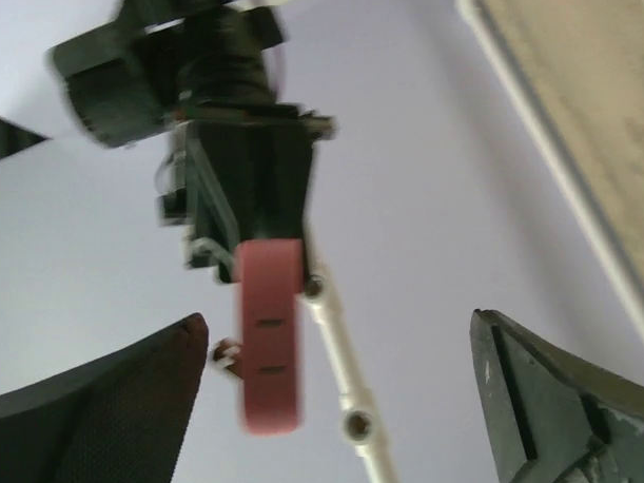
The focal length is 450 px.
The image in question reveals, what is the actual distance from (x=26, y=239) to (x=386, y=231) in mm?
751

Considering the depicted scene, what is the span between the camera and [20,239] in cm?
99.9

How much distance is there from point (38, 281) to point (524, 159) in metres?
0.947

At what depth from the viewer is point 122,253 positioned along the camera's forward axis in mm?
912

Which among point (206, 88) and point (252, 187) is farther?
point (206, 88)

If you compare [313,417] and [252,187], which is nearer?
[252,187]

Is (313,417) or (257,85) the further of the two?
(313,417)

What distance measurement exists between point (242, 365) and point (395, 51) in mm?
808

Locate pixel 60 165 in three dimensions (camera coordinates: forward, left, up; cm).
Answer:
(101.8, 54.9, 16.1)

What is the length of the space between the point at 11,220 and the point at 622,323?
45.90 inches

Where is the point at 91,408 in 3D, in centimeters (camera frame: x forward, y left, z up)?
(8.5, 4.1, -3.0)

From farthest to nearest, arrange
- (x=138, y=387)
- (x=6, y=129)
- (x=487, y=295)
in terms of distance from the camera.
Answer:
(x=6, y=129)
(x=487, y=295)
(x=138, y=387)

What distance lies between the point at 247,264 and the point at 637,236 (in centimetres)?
57.0

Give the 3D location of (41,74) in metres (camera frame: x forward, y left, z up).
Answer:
(0.898, 0.517, 0.310)

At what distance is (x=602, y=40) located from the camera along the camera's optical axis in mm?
438

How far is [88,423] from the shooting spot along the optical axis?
84 mm

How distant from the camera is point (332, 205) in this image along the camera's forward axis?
0.794m

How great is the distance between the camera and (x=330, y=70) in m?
0.872

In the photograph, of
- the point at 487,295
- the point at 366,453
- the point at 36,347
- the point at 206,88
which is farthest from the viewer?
the point at 36,347

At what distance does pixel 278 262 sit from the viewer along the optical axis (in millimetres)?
153

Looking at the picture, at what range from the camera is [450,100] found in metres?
0.775

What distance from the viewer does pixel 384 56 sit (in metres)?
0.841

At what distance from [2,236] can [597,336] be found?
44.93 inches
